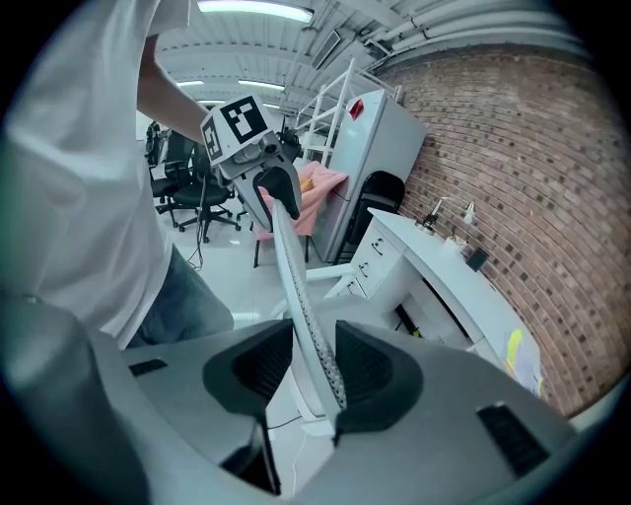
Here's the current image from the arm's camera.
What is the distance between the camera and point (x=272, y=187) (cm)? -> 26.0 centimetres
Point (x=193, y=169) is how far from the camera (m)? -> 1.232 metres
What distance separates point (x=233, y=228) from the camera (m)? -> 1.588 metres
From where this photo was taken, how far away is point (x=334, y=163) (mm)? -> 1268 millimetres
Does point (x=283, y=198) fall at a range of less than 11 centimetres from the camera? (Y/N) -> N
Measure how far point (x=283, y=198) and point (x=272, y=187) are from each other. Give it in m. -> 0.032 metres
